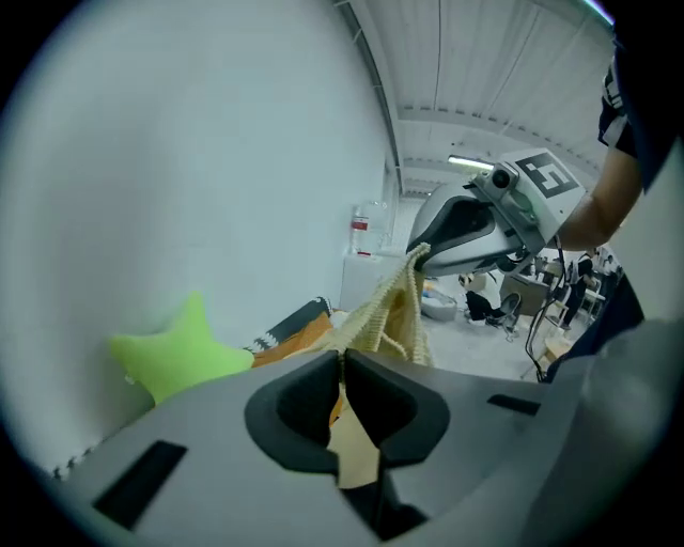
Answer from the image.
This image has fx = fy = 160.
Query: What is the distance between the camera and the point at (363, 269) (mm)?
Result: about 1354 mm
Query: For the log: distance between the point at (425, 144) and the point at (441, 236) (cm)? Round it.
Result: about 340 cm
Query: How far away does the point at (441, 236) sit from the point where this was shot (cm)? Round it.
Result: about 13 cm
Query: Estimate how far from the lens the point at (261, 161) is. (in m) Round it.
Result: about 0.46 m
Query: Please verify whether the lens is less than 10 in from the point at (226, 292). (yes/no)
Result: no
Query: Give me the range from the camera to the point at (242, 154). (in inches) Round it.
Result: about 15 in
